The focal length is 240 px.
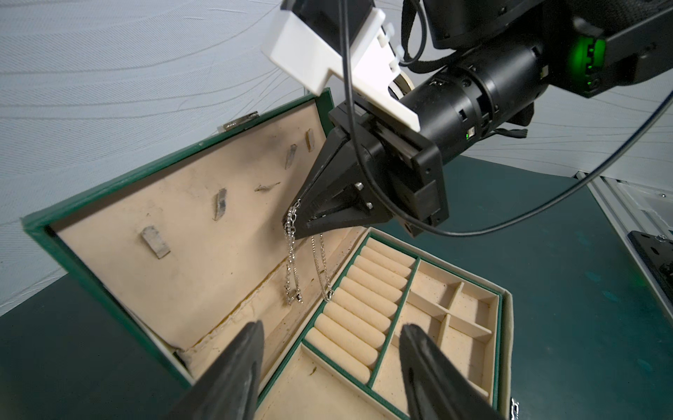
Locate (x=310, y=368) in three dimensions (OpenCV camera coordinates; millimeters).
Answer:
(-20, 133, 203)

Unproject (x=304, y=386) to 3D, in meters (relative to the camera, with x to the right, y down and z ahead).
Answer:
(-0.023, 0.139, 0.192)

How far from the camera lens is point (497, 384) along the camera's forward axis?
7.50 inches

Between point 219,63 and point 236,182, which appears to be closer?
point 236,182

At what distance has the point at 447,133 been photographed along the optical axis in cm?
14.5

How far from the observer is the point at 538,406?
22.7 cm

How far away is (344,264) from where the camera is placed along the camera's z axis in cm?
26.9

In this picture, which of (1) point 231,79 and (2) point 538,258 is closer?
(2) point 538,258

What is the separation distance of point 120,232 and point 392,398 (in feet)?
0.717

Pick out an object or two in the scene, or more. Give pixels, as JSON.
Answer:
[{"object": "ring rolls", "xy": [364, 291]}, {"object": "jewelry chain", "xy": [290, 250]}]

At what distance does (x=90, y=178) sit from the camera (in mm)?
316

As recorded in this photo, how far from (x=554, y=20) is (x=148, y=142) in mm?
485

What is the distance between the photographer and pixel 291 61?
0.345ft

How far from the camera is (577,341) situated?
27.5cm

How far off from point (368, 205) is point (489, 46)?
122 millimetres

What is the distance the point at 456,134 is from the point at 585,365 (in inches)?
12.08

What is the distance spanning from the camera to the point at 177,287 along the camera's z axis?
0.518 ft

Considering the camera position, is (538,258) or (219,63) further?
(219,63)
